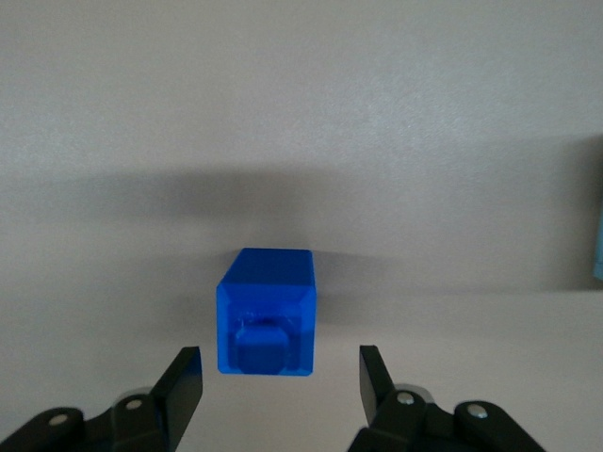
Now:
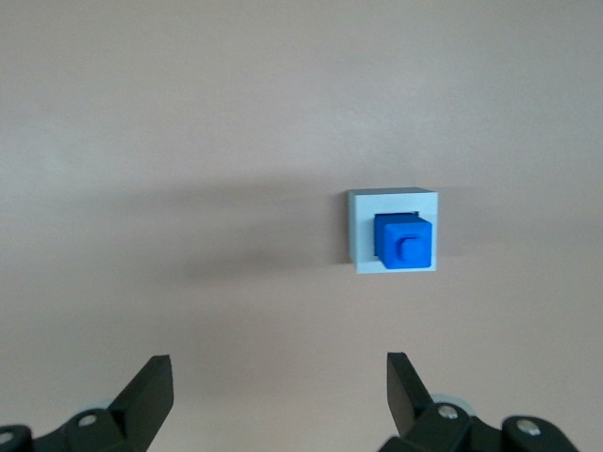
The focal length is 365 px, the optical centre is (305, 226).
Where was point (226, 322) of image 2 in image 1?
[304, 408]
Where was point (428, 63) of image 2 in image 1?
out of view
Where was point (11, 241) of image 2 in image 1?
out of view
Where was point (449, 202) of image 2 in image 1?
out of view
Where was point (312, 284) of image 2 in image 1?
[492, 342]
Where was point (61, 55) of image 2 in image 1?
out of view
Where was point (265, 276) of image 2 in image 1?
[396, 320]
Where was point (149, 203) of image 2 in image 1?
[158, 150]
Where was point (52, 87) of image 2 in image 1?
out of view
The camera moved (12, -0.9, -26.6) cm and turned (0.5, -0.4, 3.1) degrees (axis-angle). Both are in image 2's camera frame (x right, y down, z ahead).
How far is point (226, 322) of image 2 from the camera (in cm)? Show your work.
In image 1: (304, 408)
Lens distortion: small
Corrected for the turn = (304, 408) rotated by (-0.5, 0.4, -3.1) degrees = (317, 412)
Disparity in x = 317 - 226 = 91 px
Pixels from centre = 317 - 305 = 12 px
Depth = (focal length * move right - pixels from centre * move ahead) / disparity = (365 * 12 - 12 * (-26.6)) / 91 = (4380 - (-319.2)) / 91 = 4699.2 / 91 = 51.6 cm
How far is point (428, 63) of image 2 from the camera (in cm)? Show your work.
In image 1: out of view, so can't triangulate
Depth by eye: about 44.9 cm
